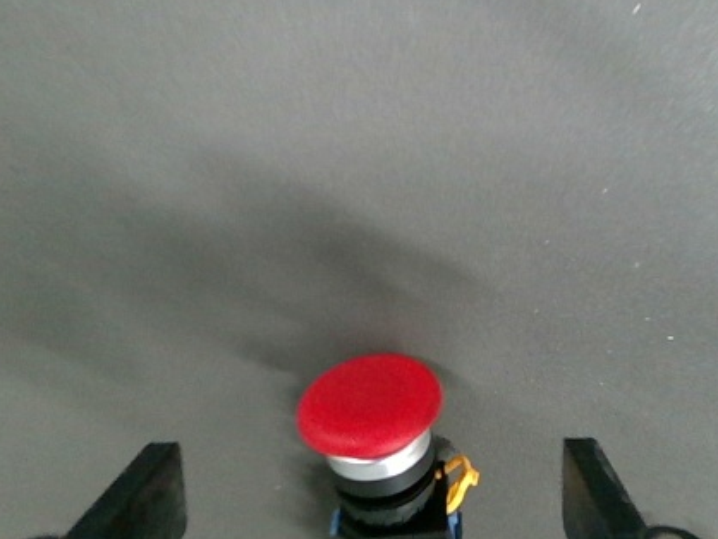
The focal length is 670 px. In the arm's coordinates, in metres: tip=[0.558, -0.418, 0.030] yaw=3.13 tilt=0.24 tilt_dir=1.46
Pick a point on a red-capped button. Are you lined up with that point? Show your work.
Red-capped button: pixel (380, 474)
Where the gripper would land: (377, 472)
Gap right in the picture: about 0.001 m
Gap up in the picture: about -0.002 m
Picture right, in the arm's axes = (cos(yaw), sin(yaw)) = (cos(3.13), sin(3.13)) = (-1.000, 0.012)
Picture up, in the arm's axes = (-sin(yaw), cos(yaw)) = (-0.012, -1.000)
Move = gap right * picture right + gap up * picture up = 0.001 * (-1.000, 0.012) + (-0.002) * (-0.012, -1.000) = (-0.001, 0.002) m
Target = tip + move = (0.558, -0.418) + (-0.001, 0.002) = (0.557, -0.416) m
Length of the move = sqrt((-0.001)^2 + 0.002^2) = 0.002 m
Lined up (within 0.02 m)? 0.002 < 0.02, so yes
